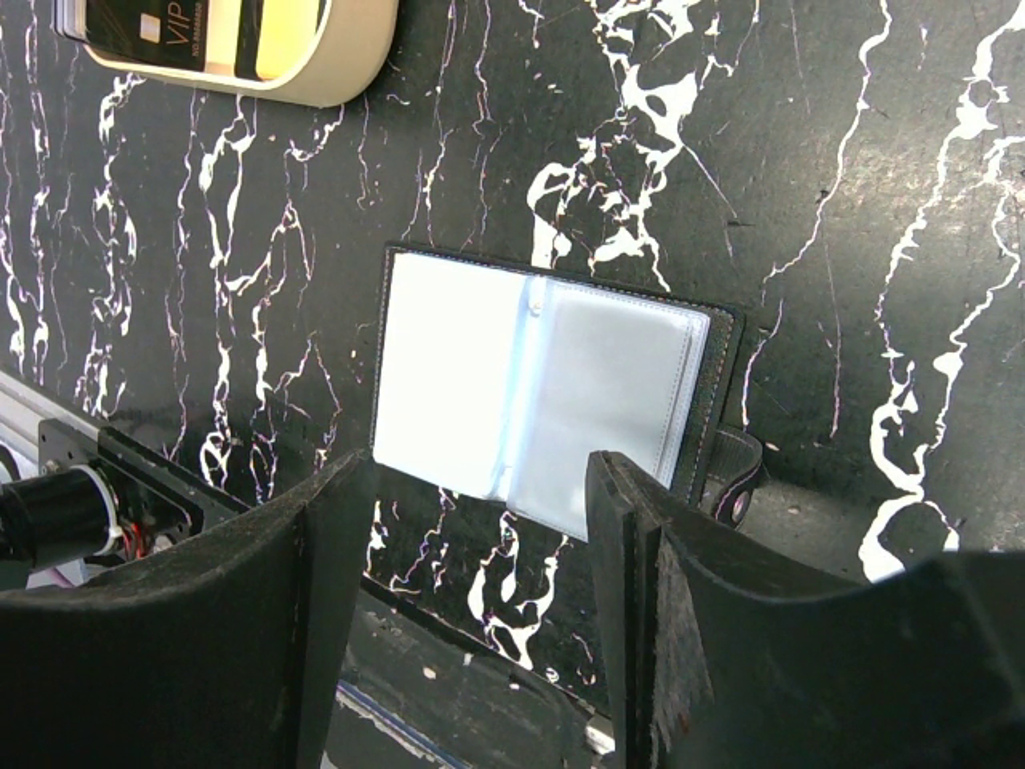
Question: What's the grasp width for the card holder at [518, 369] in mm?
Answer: about 99 mm

